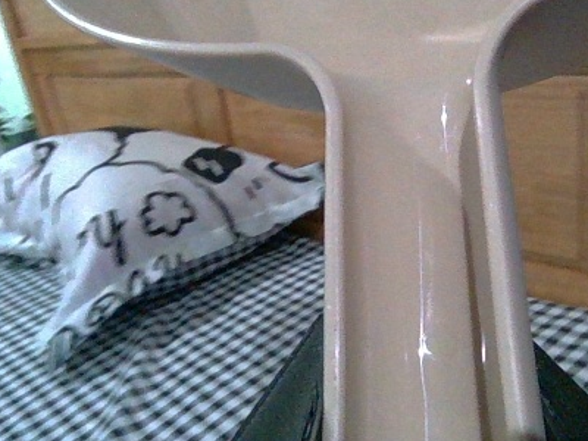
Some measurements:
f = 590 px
Where along the depth axis is pixel 346,196, counting from the camera?
10 centimeters.
Which is the more distant of pixel 562,359 and pixel 119,228?
Pixel 119,228.
Report the depth value at pixel 109,203.
75 centimeters.
What's the camera depth reading for pixel 2,231?
96 centimeters.
How much further away from here is pixel 244,0 than pixel 360,249?
11 centimeters.
Compute the norm of the vector from pixel 119,228 to pixel 346,196.
67 centimeters.
